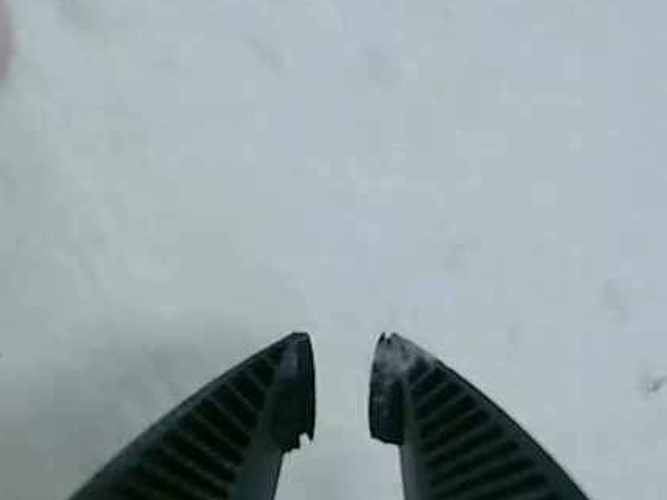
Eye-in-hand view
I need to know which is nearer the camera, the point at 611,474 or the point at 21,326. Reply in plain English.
Should be the point at 21,326.
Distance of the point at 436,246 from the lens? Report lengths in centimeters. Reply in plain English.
18.5 cm from the camera.
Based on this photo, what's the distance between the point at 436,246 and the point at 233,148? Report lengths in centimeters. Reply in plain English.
Approximately 5.7 cm.
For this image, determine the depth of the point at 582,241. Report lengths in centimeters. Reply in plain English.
It's 19.5 cm away.
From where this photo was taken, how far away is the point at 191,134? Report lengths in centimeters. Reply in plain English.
Approximately 17.7 cm.
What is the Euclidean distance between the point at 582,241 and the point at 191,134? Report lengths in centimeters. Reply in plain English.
roughly 10.9 cm
